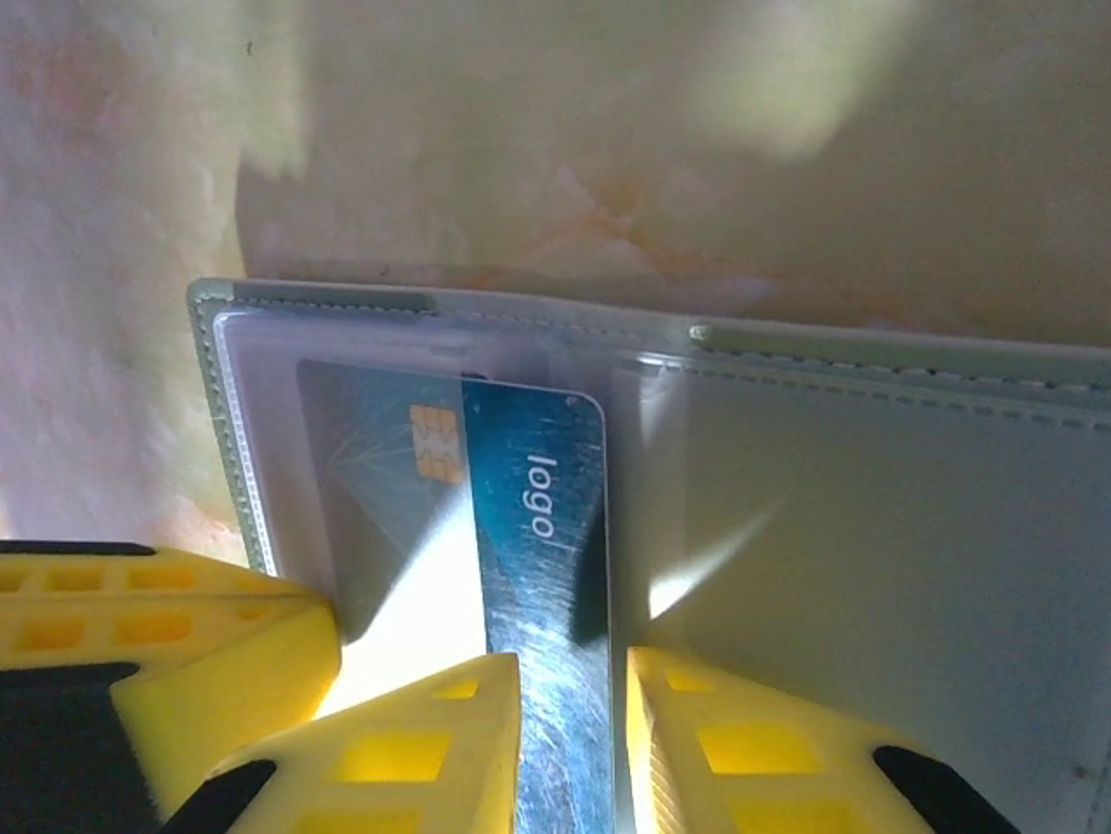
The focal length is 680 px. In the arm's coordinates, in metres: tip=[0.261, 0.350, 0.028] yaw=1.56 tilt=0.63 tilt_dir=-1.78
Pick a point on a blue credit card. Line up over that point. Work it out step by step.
Blue credit card: pixel (528, 504)
Going straight down, the gripper lands at: (579, 677)
Offset right in the image ≈ -0.005 m
Offset up in the image ≈ 0.026 m
Image right, in the arm's axes = (cos(yaw), sin(yaw)) = (cos(1.56), sin(1.56)) = (0.011, 1.000)
Image up, in the arm's axes = (-sin(yaw), cos(yaw)) = (-1.000, 0.011)
Move = offset right × image right + offset up × image up = -0.005 × (0.011, 1.000) + 0.026 × (-1.000, 0.011) = (-0.026, -0.005) m
New position = tip + move = (0.261, 0.350) + (-0.026, -0.005) = (0.235, 0.345) m
Distance to move = √((-0.026)² + (-0.005)²) = 0.026 m
Already lined up (within 0.02 m)? 0.026 ≥ 0.02, so no
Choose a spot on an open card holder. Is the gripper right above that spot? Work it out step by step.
Open card holder: pixel (868, 522)
Going straight down, the gripper lands at: (579, 677)
Offset right in the image ≈ 0.034 m
Offset up in the image ≈ 0.030 m
Image right, in the arm's axes = (cos(yaw), sin(yaw)) = (cos(1.56), sin(1.56)) = (0.011, 1.000)
Image up, in the arm's axes = (-sin(yaw), cos(yaw)) = (-1.000, 0.011)
Move = offset right × image right + offset up × image up = 0.034 × (0.011, 1.000) + 0.030 × (-1.000, 0.011) = (-0.030, 0.034) m
New position = tip + move = (0.261, 0.350) + (-0.030, 0.034) = (0.231, 0.384) m
Distance to move = √((-0.030)² + 0.034²) = 0.045 m
Lined up (within 0.02 m)? 0.045 ≥ 0.02, so no
